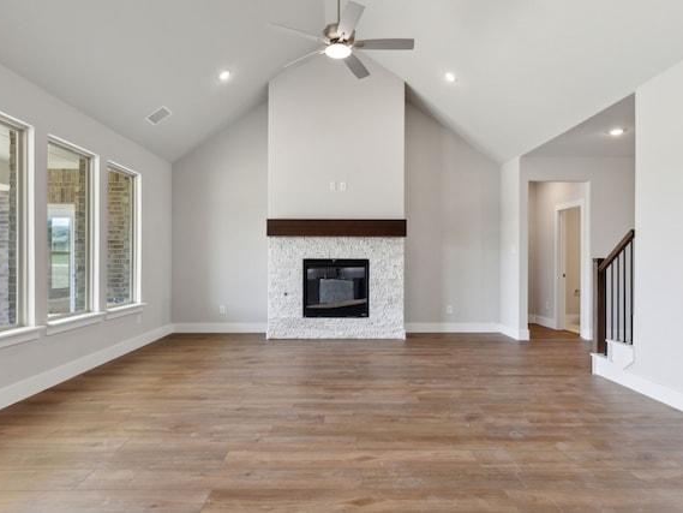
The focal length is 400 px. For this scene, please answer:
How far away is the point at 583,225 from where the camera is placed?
572 centimetres

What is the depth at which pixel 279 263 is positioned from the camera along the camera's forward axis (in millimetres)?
5595

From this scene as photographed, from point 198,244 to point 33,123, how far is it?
2.97m

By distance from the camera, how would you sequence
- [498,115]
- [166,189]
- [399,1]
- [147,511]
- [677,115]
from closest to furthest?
[147,511], [677,115], [399,1], [498,115], [166,189]

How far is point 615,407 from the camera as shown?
9.86ft

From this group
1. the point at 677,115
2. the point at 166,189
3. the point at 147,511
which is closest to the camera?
the point at 147,511

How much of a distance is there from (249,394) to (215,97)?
3.73 metres

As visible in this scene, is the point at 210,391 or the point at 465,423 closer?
the point at 465,423

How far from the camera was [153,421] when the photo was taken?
270cm

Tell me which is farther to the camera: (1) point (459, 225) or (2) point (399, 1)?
(1) point (459, 225)

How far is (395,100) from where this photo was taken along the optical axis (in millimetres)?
5627

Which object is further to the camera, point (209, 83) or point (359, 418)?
point (209, 83)

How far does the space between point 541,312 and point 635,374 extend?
11.2 feet

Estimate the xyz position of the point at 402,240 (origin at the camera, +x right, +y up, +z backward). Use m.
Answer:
(0.86, 0.22, -5.67)

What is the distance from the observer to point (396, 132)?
18.4 feet

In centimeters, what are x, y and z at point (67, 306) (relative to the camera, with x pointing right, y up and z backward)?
(-268, -49, -386)

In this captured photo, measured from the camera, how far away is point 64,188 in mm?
3805

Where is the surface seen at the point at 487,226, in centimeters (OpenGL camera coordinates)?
(224, 46, -616)

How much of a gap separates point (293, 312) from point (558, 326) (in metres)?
4.13

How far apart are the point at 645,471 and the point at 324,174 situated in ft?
14.9

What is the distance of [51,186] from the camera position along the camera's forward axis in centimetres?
358

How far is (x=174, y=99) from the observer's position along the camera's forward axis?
4.53 metres

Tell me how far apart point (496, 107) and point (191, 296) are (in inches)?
193
